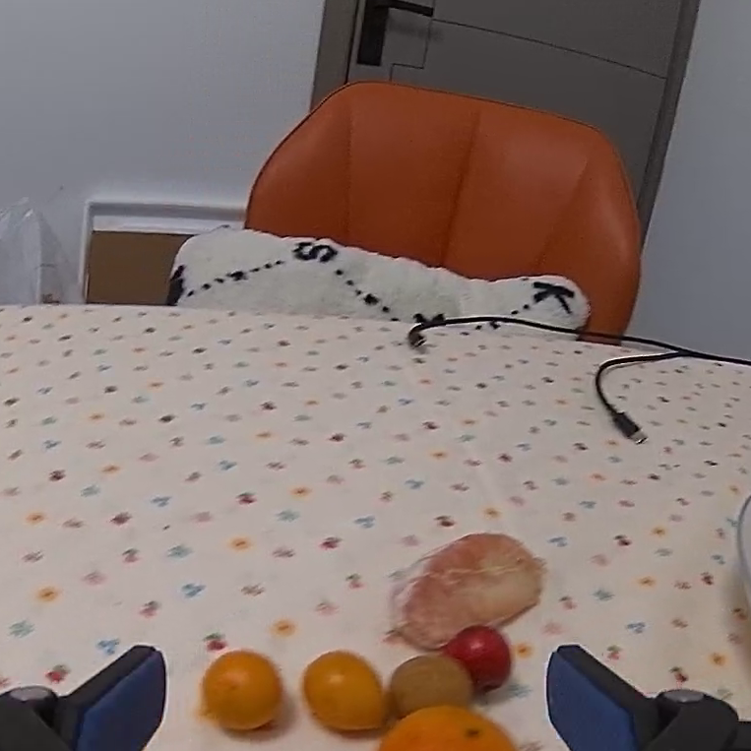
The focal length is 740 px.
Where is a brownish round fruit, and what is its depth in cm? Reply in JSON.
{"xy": [424, 680], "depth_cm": 22.2}
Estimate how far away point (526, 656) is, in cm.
26.7
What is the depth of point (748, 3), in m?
1.207
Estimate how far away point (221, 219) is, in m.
1.595
